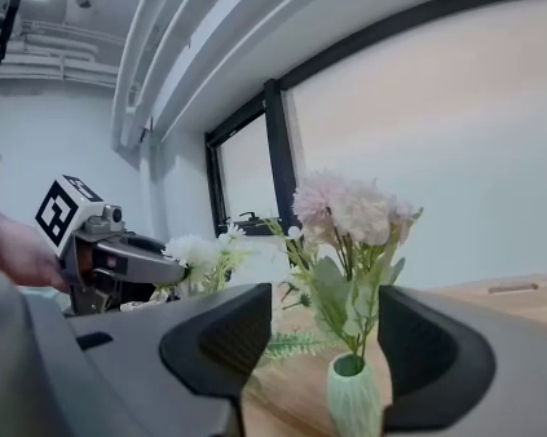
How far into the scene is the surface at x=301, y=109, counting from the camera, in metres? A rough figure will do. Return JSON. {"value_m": 1.01}
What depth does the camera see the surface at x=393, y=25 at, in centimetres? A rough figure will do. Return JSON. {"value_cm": 50}
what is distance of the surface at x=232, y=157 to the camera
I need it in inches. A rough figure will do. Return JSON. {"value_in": 61}
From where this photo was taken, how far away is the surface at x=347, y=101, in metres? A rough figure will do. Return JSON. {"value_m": 0.80}
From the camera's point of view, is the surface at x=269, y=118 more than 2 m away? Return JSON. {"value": false}
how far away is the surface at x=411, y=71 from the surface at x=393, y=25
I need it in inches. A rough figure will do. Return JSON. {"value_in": 10}
